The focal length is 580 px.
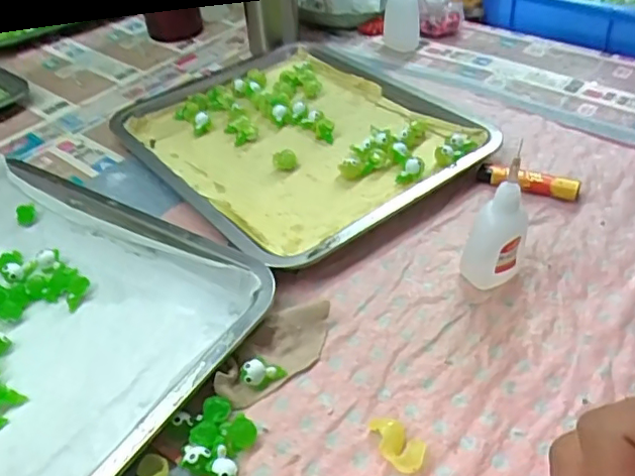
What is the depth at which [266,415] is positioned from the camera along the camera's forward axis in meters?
0.343

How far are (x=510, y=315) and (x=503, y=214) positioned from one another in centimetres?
7.3

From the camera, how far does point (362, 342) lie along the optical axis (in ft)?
1.257

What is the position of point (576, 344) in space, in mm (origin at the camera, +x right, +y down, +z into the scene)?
(165, 68, 371)

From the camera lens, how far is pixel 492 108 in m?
0.567

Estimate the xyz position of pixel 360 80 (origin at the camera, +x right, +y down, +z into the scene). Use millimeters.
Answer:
(45, -163, 601)

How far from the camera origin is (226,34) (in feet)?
2.478

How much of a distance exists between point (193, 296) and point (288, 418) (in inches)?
4.69

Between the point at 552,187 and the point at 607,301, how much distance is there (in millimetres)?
113

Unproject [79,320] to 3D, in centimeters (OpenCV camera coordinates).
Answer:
(-16.6, 5.7, 40.6)

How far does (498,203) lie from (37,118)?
50.7cm

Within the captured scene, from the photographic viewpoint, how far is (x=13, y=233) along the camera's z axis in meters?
0.488

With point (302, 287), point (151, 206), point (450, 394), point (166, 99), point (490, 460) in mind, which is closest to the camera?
point (490, 460)

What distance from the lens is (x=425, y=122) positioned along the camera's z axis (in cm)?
54.1

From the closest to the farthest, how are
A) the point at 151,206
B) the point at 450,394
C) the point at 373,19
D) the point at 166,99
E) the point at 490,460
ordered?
the point at 490,460
the point at 450,394
the point at 151,206
the point at 166,99
the point at 373,19

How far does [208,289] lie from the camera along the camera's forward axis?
416 millimetres

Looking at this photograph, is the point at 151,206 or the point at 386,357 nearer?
the point at 386,357

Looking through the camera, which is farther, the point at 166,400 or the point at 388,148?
the point at 388,148

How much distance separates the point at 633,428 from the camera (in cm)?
20.1

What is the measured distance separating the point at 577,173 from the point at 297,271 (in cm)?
25.6

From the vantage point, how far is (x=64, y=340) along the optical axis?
0.394m

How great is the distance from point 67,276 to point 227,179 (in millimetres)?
164

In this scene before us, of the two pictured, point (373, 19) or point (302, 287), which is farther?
point (373, 19)
